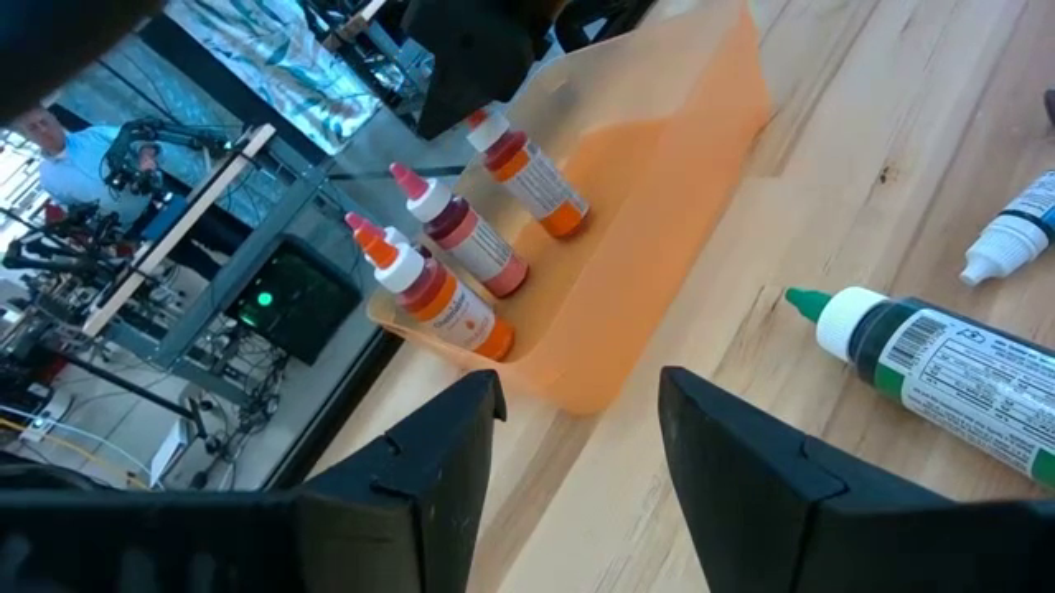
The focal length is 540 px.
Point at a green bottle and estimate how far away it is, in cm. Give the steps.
Location: (965, 373)
Edges: (909, 408), (960, 317)
Size in the image = sqrt((960 - 909)^2 + (408 - 317)^2) = 104 px
Real size: about 3.2 cm
Depth = focal length * real size / size in the image = 540 * 3.2 / 104 = 16.6 cm
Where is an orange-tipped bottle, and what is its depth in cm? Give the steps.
Location: (437, 298)
Edges: (358, 233), (505, 355)
Size in the image = sqrt((505 - 358)^2 + (355 - 233)^2) = 191 px
Real size: about 11.7 cm
Depth = focal length * real size / size in the image = 540 * 11.7 / 191 = 33.1 cm
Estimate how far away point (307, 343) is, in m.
2.613
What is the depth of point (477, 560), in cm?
26.4
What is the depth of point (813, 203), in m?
0.266
